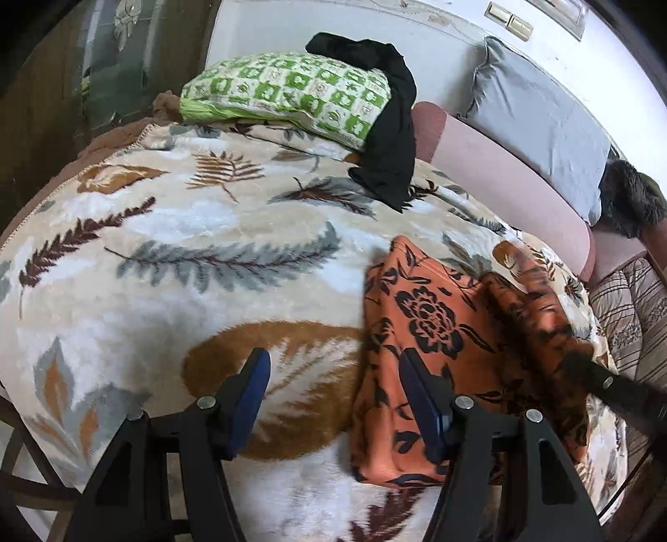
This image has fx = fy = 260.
A straight line from the spot at column 430, row 392 to the orange floral garment at column 421, row 334 would be 13.5 cm long.
The estimated depth of the black garment at column 392, row 138 from the camera is 41.3 cm.
The direct distance between the spot at column 487, row 96 and the green checked pillow at column 288, row 94 works out to 56.9 cm.
In camera coordinates, the spot at column 263, row 76 has a depth of 34.5 cm.
The black garment at column 392, row 138 and the leaf-patterned blanket at column 175, row 259 sit about 41.8 cm from each other.
